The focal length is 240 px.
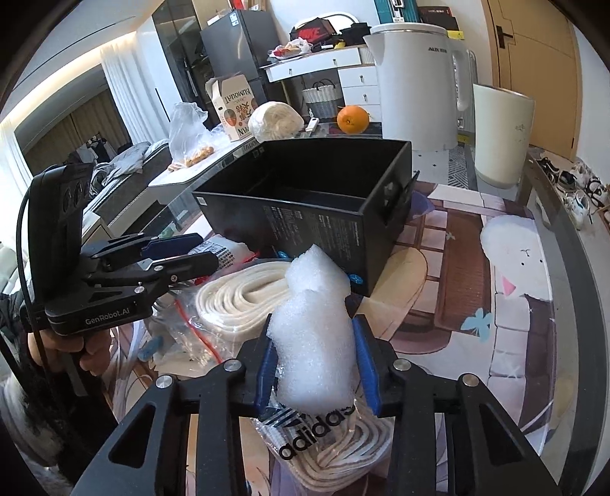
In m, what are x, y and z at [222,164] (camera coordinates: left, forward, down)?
(0.226, 0.495, -0.241)

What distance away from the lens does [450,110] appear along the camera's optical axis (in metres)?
0.271

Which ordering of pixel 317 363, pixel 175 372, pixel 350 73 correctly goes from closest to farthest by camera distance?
pixel 317 363 → pixel 175 372 → pixel 350 73

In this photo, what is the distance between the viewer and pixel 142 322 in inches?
7.81

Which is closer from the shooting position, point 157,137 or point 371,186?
point 371,186

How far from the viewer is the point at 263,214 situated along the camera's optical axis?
0.160 meters

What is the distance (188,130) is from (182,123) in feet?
0.174

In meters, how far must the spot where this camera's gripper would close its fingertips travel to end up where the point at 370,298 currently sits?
0.055

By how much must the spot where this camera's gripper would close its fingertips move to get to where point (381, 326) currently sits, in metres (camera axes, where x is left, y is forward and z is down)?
(-0.042, 0.021, 0.006)

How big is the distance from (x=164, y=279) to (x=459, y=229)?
0.825 ft

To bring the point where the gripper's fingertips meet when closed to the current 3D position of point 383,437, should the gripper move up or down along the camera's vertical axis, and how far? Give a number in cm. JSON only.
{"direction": "down", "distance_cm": 4.4}

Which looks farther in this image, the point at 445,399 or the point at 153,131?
the point at 153,131

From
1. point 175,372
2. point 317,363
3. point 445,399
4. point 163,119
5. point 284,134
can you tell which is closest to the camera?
point 445,399

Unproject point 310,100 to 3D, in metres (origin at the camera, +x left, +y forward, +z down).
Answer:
(0.050, 1.646, -1.395)

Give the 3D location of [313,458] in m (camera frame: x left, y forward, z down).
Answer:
(0.001, 0.083, 0.091)

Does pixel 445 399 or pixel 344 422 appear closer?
pixel 445 399

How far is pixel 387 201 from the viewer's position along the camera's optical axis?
14.7 centimetres

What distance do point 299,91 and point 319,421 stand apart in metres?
2.419

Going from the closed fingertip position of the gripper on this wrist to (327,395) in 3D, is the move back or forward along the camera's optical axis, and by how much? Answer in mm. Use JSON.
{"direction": "back", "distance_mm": 48}

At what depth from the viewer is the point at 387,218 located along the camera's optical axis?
0.154m

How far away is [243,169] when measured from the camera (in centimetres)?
24.1

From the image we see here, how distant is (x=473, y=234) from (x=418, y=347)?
12.5 centimetres

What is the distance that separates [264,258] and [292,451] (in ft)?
0.501

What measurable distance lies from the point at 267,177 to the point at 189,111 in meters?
0.941

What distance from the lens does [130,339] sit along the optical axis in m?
0.185

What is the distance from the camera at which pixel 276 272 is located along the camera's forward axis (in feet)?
0.543

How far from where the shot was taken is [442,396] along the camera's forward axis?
0.204ft
